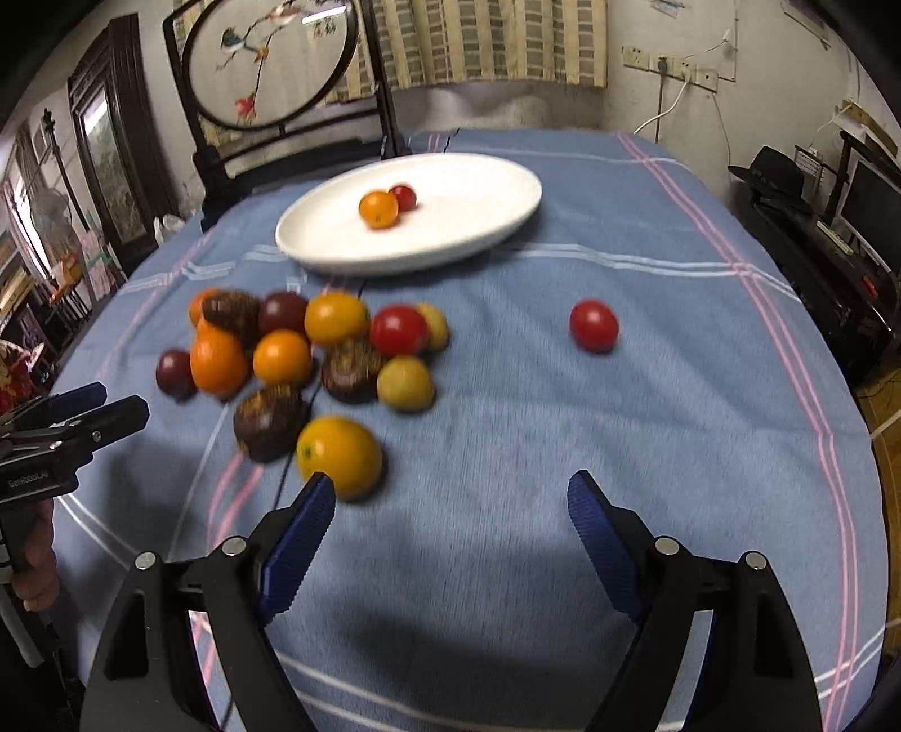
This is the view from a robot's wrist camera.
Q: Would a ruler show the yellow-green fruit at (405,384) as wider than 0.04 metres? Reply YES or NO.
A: NO
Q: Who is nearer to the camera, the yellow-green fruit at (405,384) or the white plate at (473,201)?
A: yellow-green fruit
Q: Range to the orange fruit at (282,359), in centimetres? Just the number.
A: 18
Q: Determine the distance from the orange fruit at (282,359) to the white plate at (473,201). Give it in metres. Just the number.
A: 0.25
